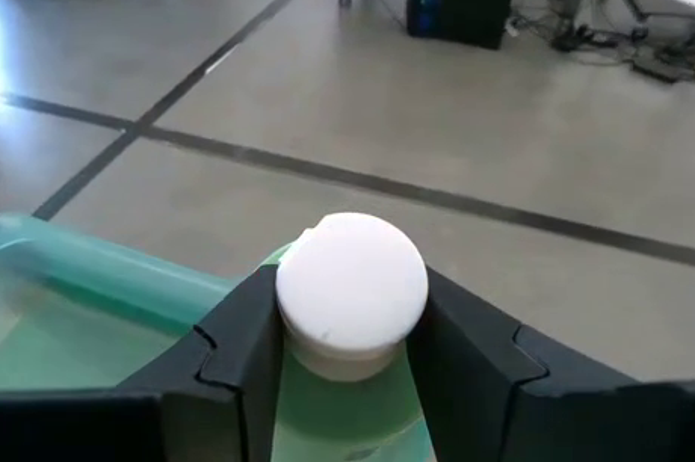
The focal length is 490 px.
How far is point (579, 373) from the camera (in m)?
0.061
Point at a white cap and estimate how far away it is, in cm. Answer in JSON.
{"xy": [357, 334], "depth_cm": 8.1}
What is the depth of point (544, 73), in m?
2.248
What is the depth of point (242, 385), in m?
0.060
